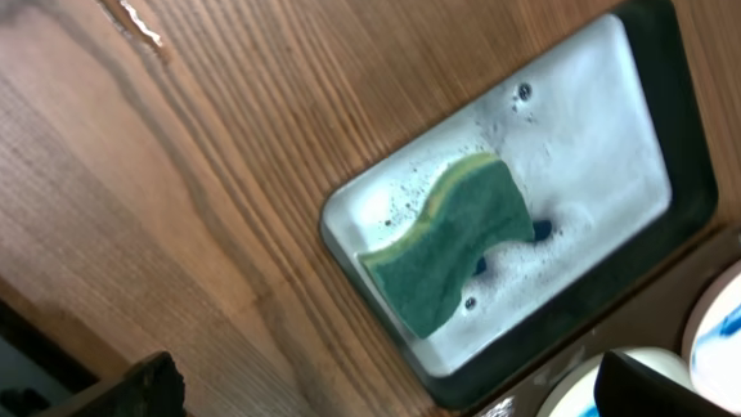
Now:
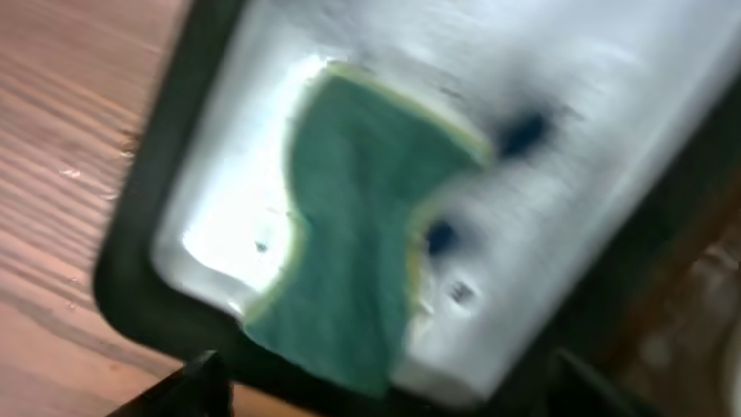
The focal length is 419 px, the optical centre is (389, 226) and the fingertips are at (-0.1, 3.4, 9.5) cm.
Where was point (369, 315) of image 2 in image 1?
[446, 291]
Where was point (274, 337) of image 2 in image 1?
[387, 280]
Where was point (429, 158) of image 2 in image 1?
[517, 223]
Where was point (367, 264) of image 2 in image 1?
[459, 263]
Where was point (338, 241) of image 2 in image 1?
[459, 242]
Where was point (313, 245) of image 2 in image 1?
[435, 236]
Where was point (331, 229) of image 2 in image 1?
[459, 234]
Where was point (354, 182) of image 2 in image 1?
[483, 215]
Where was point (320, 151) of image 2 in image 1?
[477, 191]
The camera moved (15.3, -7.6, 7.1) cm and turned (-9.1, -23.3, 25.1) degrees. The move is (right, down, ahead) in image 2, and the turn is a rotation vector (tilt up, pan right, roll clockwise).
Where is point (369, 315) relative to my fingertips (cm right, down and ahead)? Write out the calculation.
In image 1: (446, 291)
Lens distortion: small
Without the rotation = (446, 291) rotated by (9.1, 23.3, -25.1) degrees = (646, 154)
Parallax in x = 646 − 369 = 277 px
Pixels from centre = 646 − 389 = 257 px
Depth = (focal length × move right − pixels from centre × move ahead) ÷ parallax = (419 × 15.3 − 257 × 7.1) ÷ 277 = (6410.7 − 1824.7) ÷ 277 = 4586 ÷ 277 = 16.6 cm
Right of the camera = (x − centre x) × depth ÷ focal length = (369 − 389) × 16.6 ÷ 419 = -0.8 cm
Down from the camera = (y − centre y) × depth ÷ focal length = (315 − 226) × 16.6 ÷ 419 = 3.5 cm
Offset = (right, down, depth) − fingertips = (-0.8, 3.5, 16.6) − (-0.1, 3.4, 9.5) = (-0.7, 0.1, 7.1) cm
Between the fingers? no
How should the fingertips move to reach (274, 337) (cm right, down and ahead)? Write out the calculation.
In image 1: (387, 280)
Lens distortion: small
Without the rotation = (387, 280) rotated by (9.1, 23.3, -25.1) degrees = (572, 172)
Parallax in x = 572 − 274 = 298 px
Pixels from centre = 572 − 389 = 183 px
Depth = (focal length × move right − pixels from centre × move ahead) ÷ parallax = (419 × 15.3 − 183 × 7.1) ÷ 298 = (6410.7 − 1299.3) ÷ 298 = 5111.4 ÷ 298 = 17.2 cm
Right of the camera = (x − centre x) × depth ÷ focal length = (274 − 389) × 17.2 ÷ 419 = -4.7 cm
Down from the camera = (y − centre y) × depth ÷ focal length = (337 − 226) × 17.2 ÷ 419 = 4.6 cm
Offset = (right, down, depth) − fingertips = (-4.7, 4.6, 17.2) − (-0.1, 3.4, 9.5) = (-4.6, 1.2, 7.7) cm
Between the fingers? no
